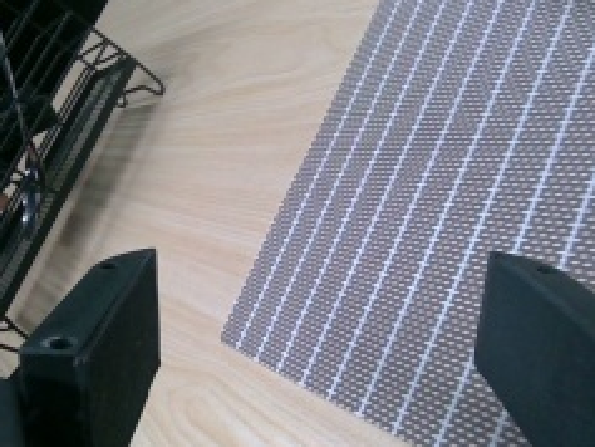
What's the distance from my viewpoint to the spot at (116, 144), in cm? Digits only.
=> 40.1
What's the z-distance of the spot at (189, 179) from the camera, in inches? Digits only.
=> 11.5
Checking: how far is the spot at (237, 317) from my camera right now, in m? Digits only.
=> 0.210
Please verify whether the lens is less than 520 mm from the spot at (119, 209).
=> yes
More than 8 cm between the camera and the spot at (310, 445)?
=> yes
